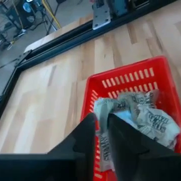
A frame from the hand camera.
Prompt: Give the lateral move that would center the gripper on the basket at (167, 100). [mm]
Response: From here, 87 mm to the right.

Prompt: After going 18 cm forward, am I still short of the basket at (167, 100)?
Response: no

